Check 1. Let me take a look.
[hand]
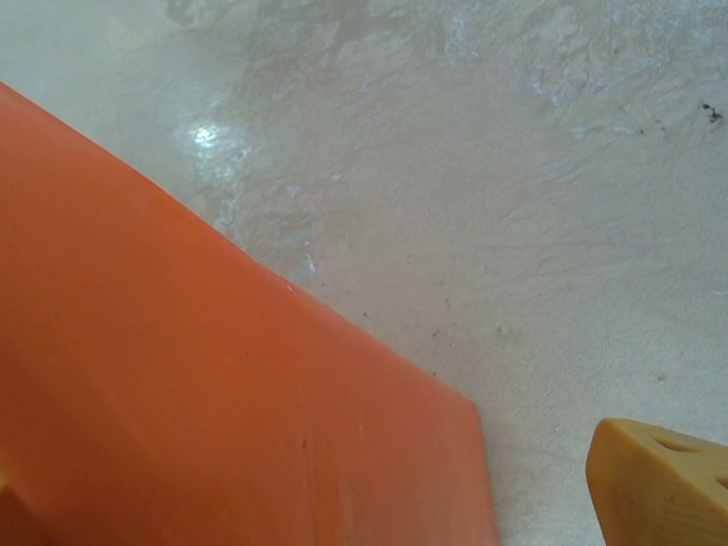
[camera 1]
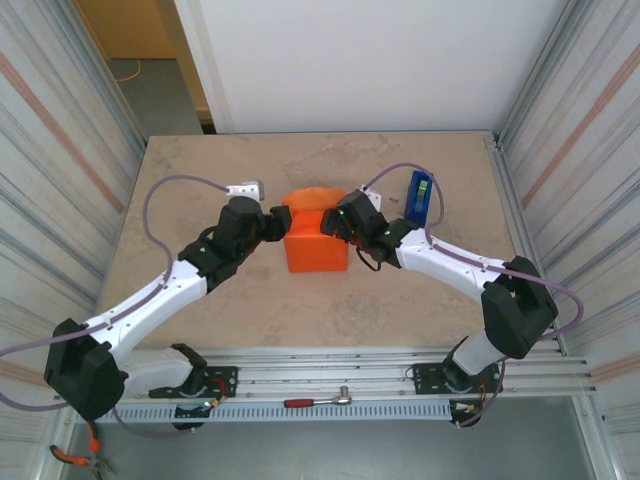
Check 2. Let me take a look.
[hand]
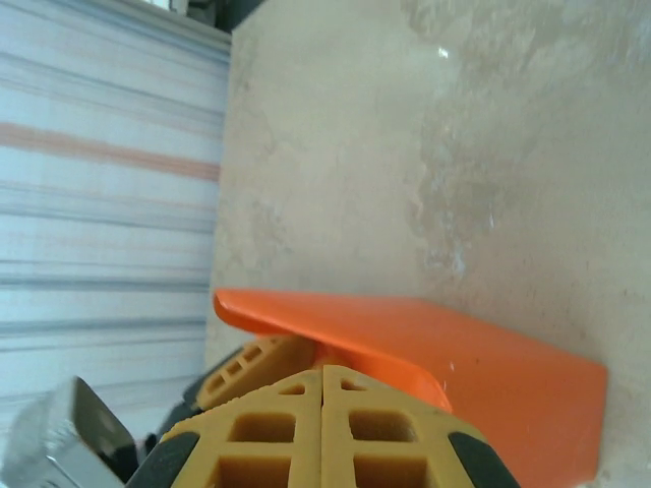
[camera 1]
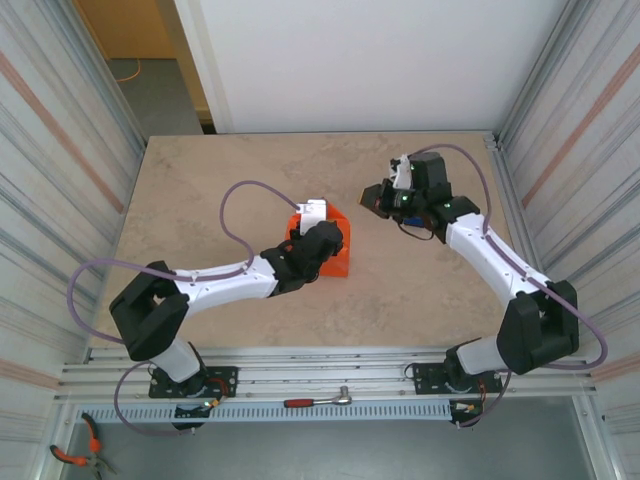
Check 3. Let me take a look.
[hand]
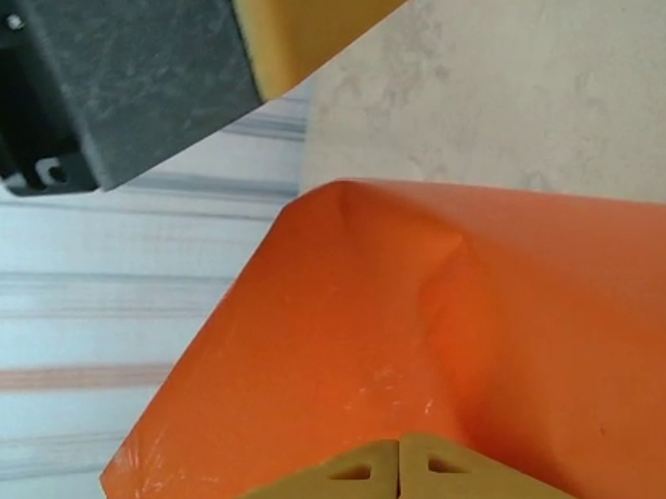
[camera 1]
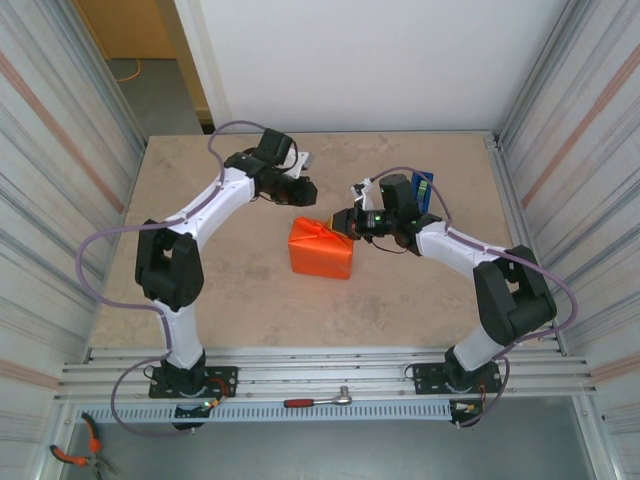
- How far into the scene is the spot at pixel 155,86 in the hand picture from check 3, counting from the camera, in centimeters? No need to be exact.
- The spot at pixel 155,86 in the hand picture from check 3 sits about 10 centimeters away.
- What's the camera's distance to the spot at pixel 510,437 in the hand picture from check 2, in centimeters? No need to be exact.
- 18 centimeters or so.
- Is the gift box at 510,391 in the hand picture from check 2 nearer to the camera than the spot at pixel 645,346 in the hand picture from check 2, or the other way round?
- The gift box at 510,391 in the hand picture from check 2 is in front.
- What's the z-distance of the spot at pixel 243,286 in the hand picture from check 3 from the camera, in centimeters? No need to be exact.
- Roughly 15 centimeters from the viewpoint.
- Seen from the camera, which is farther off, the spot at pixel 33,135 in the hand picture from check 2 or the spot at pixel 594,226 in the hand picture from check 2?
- The spot at pixel 33,135 in the hand picture from check 2 is farther.
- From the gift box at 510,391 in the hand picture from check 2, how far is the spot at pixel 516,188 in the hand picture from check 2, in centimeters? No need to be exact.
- I get 16 centimeters.
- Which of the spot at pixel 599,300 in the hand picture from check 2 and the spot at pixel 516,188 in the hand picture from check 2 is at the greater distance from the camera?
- The spot at pixel 516,188 in the hand picture from check 2.
